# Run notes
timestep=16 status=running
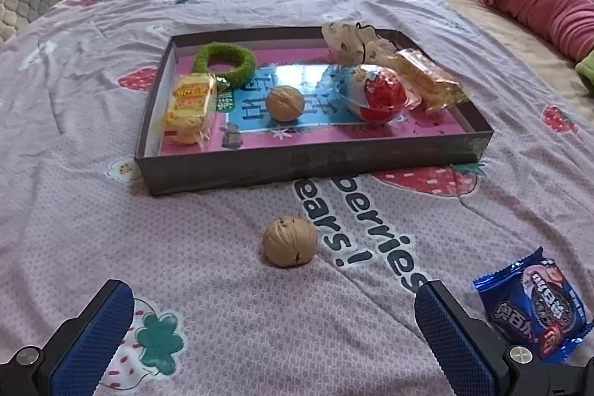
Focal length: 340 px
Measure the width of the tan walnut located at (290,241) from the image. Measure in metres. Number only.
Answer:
0.034
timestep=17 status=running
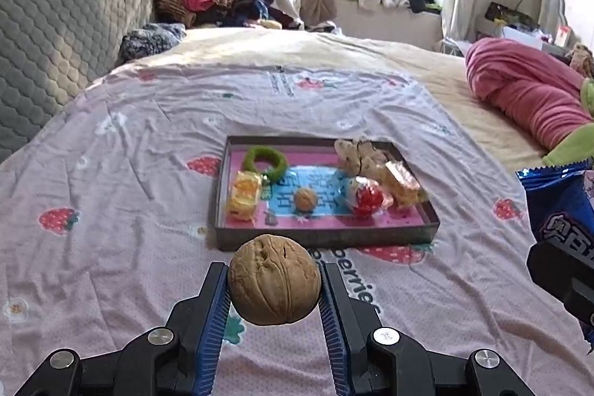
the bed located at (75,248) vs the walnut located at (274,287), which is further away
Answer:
bed
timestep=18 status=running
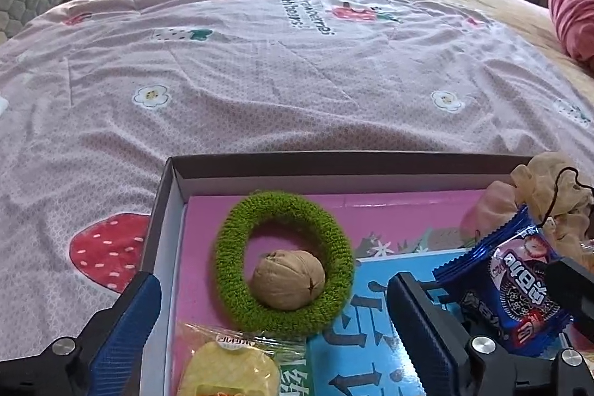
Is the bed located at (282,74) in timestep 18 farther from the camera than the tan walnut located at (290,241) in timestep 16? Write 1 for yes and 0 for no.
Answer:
1
